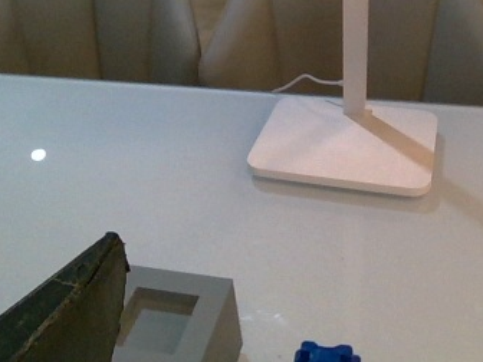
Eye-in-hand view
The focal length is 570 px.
required TCP move to reach the matte gray plastic cube	4.0 inches to the left; 9.9 inches down; 7.3 inches forward
